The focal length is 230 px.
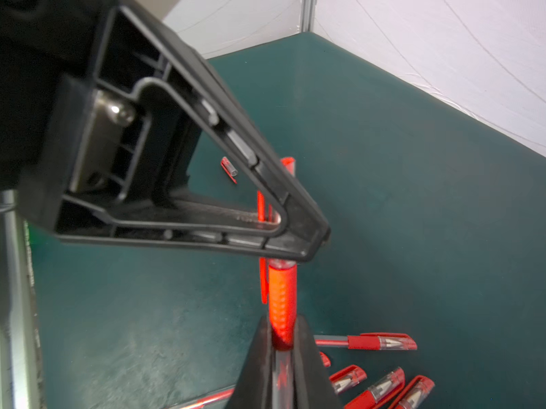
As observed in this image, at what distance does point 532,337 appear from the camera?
24.0 centimetres

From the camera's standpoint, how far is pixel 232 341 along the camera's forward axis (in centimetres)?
22.6

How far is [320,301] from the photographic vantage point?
0.250 meters

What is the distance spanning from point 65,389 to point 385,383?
0.910 feet

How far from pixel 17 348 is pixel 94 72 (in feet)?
0.919

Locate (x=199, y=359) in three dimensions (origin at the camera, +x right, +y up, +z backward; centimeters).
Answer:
(-6.8, -13.4, -21.7)

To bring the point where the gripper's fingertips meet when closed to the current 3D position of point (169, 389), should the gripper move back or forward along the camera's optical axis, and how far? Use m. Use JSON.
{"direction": "forward", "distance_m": 0.108}

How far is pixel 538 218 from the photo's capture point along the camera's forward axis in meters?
0.330

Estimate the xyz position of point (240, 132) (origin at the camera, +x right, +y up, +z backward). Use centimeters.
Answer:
(-1.0, 2.2, -7.5)

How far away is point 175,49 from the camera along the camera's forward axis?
6.6 cm

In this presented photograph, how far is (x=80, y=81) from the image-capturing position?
2.61 inches

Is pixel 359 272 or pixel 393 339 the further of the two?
pixel 359 272

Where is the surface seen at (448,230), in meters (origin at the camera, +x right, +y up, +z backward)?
(0.240, -0.033, -0.310)

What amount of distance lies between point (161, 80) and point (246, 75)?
1.690 feet

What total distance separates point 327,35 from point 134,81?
73.3 cm

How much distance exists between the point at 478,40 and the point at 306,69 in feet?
1.078

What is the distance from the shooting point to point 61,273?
257mm

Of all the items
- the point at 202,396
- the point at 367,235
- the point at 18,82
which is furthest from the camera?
the point at 367,235

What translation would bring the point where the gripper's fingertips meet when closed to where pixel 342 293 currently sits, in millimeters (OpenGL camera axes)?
(75, -44, -160)

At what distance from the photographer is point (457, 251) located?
0.293 m

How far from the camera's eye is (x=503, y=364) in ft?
0.736

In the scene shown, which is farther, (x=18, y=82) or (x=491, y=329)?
(x=491, y=329)

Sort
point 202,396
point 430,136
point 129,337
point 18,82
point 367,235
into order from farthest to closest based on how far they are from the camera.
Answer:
point 430,136 > point 367,235 > point 129,337 > point 202,396 > point 18,82

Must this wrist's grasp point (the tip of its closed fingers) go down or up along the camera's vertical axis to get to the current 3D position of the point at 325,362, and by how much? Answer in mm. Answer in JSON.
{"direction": "down", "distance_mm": 88}

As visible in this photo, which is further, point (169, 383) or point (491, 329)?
point (491, 329)

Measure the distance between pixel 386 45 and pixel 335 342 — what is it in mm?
595

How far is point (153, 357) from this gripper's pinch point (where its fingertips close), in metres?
0.185
